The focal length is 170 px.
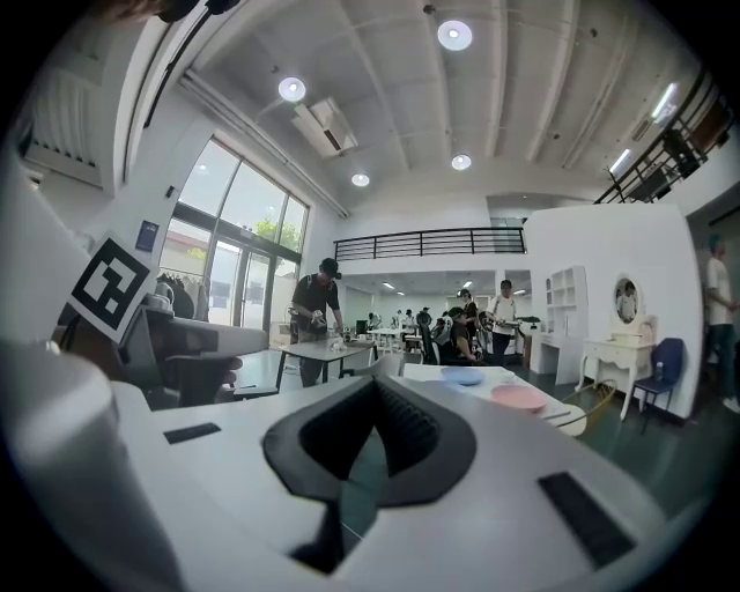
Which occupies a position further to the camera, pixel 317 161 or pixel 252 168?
pixel 317 161

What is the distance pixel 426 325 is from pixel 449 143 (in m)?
5.427

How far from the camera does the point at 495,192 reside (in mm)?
4332

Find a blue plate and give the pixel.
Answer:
[461, 376]

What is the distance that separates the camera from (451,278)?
5.332 metres

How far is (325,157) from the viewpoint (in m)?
4.494

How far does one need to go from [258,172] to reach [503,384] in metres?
5.608

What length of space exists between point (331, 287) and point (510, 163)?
22.091ft

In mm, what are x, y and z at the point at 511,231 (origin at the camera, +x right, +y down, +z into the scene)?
(3904, -1765, 4157)

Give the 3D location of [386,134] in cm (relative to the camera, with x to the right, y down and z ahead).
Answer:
(27.7, -441.8, 387.3)

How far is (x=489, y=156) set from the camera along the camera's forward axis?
4.139 m

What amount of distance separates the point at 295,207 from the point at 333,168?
186.1cm

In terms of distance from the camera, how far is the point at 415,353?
15.912ft

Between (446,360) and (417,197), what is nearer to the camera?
(446,360)

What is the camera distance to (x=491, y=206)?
16.308ft

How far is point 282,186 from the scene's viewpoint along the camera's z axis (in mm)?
4058

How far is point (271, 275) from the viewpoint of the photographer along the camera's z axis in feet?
13.280

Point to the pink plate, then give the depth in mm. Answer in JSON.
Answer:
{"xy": [519, 397], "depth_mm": 551}

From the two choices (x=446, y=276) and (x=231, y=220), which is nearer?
(x=231, y=220)
